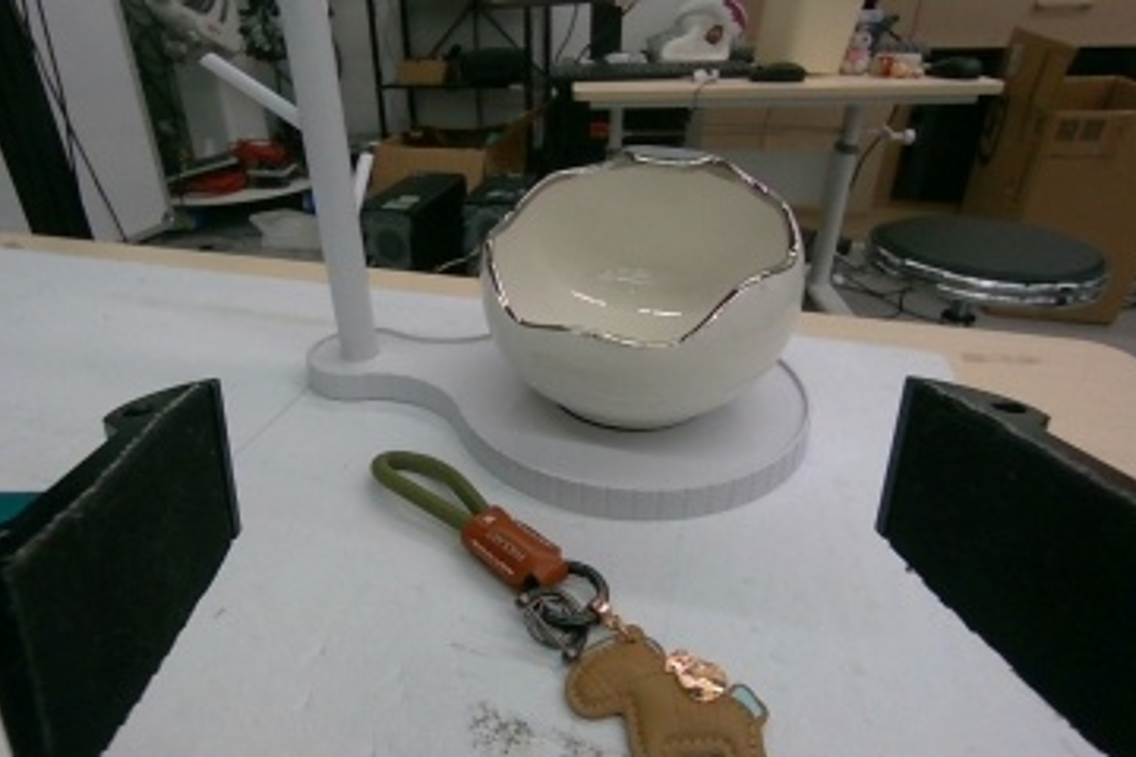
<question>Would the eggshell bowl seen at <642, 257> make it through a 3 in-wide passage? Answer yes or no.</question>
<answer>No.</answer>
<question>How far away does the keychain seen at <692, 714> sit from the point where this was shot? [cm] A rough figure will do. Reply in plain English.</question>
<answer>The keychain seen at <692, 714> lies at roughly 20 cm from the camera.</answer>
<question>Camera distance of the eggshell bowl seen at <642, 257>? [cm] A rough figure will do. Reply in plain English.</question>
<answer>The eggshell bowl seen at <642, 257> has a depth from the camera of 34 cm.</answer>
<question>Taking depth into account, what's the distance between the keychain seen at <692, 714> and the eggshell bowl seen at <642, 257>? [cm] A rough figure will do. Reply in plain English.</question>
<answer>The straight-line distance between the keychain seen at <692, 714> and the eggshell bowl seen at <642, 257> is 22 cm.</answer>
